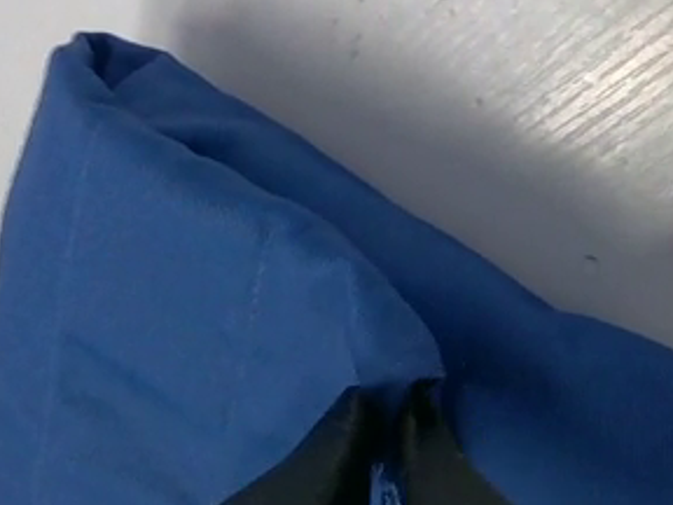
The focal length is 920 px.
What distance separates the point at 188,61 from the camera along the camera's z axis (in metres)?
0.213

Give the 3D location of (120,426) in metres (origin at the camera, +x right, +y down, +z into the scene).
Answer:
(-0.042, 0.034, 0.182)

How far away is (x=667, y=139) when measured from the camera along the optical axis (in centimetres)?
16.0

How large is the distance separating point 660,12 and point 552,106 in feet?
0.083

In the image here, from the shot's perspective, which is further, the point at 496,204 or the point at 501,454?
the point at 496,204

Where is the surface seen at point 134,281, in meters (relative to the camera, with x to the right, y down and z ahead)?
(-0.036, 0.005, 0.170)

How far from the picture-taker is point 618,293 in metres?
0.172

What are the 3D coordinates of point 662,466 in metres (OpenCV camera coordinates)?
(0.055, 0.036, 0.148)

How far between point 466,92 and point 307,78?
0.037m

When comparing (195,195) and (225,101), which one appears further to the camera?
(225,101)

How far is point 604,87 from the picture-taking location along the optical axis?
0.538ft

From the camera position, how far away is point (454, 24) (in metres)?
0.176

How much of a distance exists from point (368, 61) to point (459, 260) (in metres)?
0.050

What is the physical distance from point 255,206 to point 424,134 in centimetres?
4.7

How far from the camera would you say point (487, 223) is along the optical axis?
0.183 metres

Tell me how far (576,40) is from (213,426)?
0.096 metres

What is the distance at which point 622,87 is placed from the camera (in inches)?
6.38

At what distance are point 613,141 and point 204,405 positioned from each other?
8.9cm

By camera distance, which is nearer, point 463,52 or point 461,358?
point 461,358

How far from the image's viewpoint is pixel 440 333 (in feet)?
0.516

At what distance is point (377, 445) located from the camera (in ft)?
0.466
